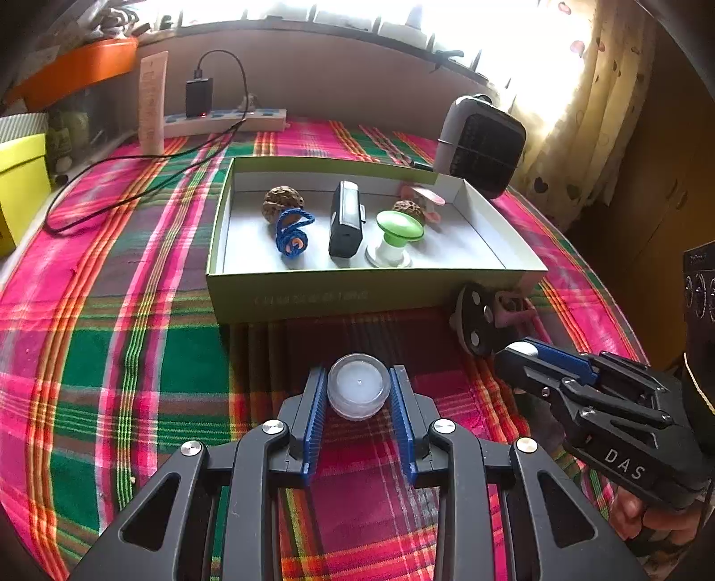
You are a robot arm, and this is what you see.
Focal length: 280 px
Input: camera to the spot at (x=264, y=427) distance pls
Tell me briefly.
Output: Seen from the camera, the spot at (x=264, y=427) lies at a depth of 0.078 meters.
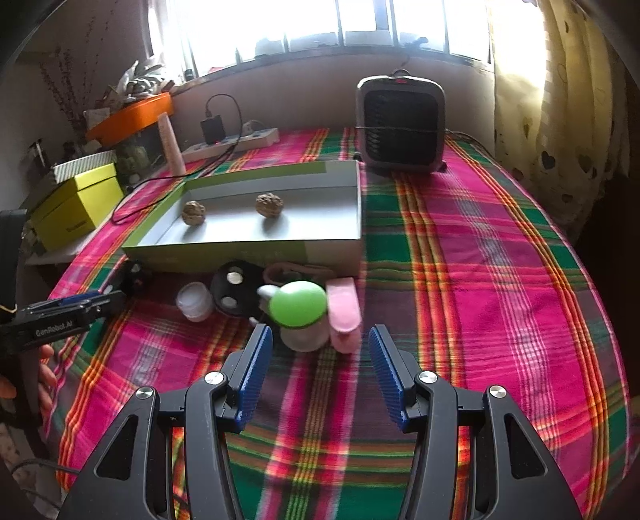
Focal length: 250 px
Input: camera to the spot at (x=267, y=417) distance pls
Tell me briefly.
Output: Seen from the camera, the spot at (x=267, y=417) lies at a depth of 0.119 meters.
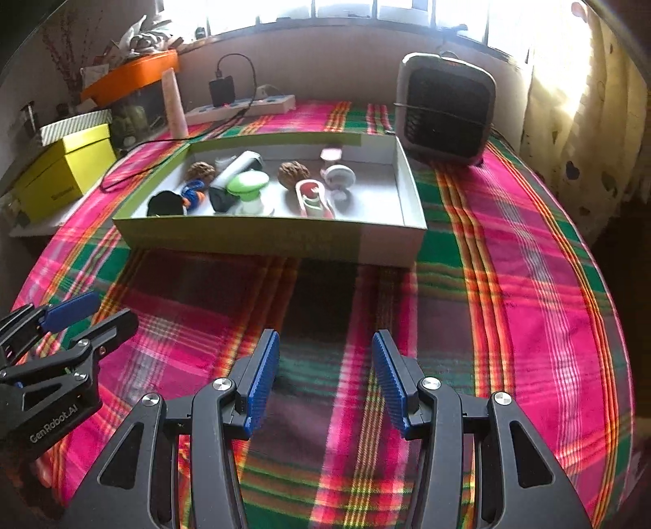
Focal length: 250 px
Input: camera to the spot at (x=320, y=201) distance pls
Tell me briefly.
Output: Seen from the camera, the spot at (x=320, y=201) lies at a depth of 0.180 meters.
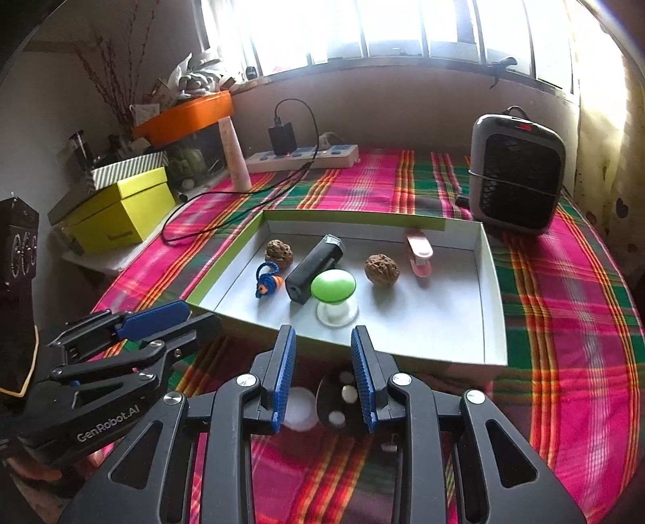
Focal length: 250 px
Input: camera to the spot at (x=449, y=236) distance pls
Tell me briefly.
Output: Seen from the camera, the spot at (x=449, y=236) lies at a depth of 0.224 meters.
